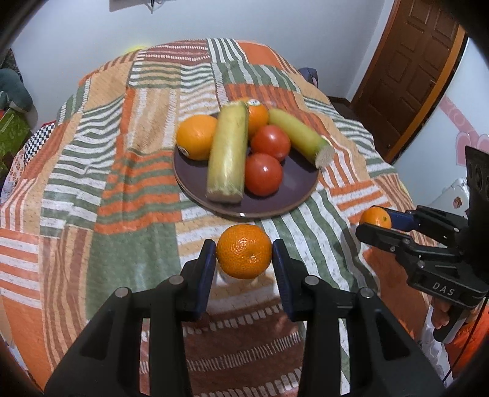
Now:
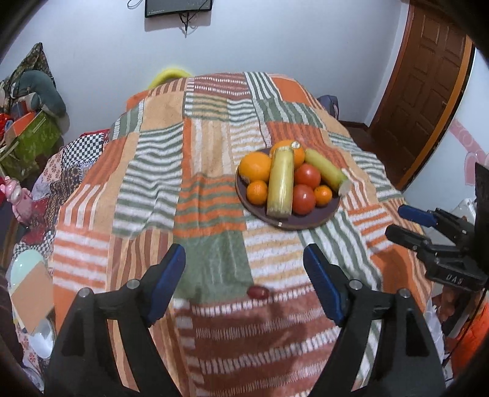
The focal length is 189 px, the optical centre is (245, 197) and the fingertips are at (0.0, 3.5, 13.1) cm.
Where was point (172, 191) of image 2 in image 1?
[99, 176]
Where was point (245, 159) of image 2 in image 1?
[183, 123]
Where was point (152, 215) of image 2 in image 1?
[73, 207]
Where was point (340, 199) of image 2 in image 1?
[318, 173]
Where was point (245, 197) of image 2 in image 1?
[182, 176]
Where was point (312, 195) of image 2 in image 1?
[277, 167]
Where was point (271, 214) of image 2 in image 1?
[212, 197]
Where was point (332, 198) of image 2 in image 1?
[306, 171]
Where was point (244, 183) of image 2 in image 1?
[183, 157]
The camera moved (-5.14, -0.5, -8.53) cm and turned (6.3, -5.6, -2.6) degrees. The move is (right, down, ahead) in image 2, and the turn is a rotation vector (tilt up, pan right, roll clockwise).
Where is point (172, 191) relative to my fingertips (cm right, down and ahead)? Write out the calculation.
In image 1: (99, 176)
Lens distortion: too large to triangulate
Estimated depth ≈ 30.3 cm
Right of the camera ≈ -12.3 cm
Down from the camera ≈ -0.9 cm
Offset = (right, down, depth) − fingertips = (-12.3, -0.9, 30.3) − (0.0, 3.5, 13.1) = (-12.3, -4.4, 17.2) cm
Between the fingers? no
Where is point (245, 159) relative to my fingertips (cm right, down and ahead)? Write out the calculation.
In image 1: (183, 123)
Lens distortion: too large to triangulate
Estimated depth ≈ 30.6 cm
Right of the camera = (x − centre x) × depth ÷ focal length = (245 − 245) × 30.6 ÷ 189 = 0.0 cm
Down from the camera = (y − centre y) × depth ÷ focal length = (159 − 197) × 30.6 ÷ 189 = -6.2 cm
Offset = (right, down, depth) − fingertips = (0.0, -6.2, 30.6) − (0.0, 3.5, 13.1) = (0.0, -9.7, 17.5) cm
Between the fingers? no
